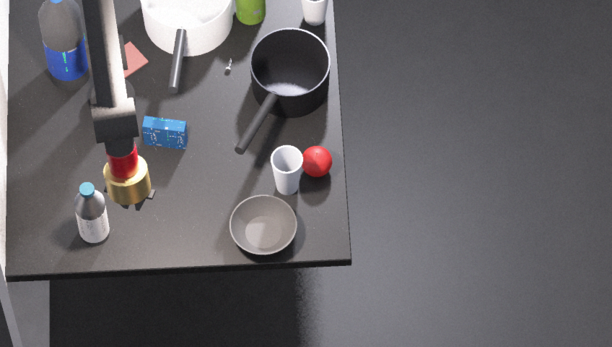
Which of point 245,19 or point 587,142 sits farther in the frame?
point 587,142

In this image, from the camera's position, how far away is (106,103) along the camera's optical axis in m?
4.14

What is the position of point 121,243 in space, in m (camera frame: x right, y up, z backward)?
(-0.381, -0.145, -4.649)

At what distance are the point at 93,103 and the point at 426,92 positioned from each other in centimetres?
131.4

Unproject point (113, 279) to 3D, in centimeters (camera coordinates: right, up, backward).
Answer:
(-47.7, -26.2, -558.0)

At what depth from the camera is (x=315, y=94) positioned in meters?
4.74

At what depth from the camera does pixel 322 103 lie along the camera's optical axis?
4807mm

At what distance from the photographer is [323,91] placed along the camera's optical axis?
187.84 inches

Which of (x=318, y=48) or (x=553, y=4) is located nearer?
(x=318, y=48)

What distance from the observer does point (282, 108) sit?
15.608ft

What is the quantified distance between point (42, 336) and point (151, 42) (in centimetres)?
86.1

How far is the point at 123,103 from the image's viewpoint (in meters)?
4.14

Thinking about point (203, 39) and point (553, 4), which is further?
point (553, 4)

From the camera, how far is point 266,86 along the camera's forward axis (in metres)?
4.83

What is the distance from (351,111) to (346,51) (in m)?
0.18

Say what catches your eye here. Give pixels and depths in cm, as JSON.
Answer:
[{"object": "pot", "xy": [286, 77], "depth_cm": 483.8}, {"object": "cup", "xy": [286, 168], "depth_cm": 469.7}]

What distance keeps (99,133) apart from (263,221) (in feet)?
2.07

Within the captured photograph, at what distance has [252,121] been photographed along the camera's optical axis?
4.66 meters
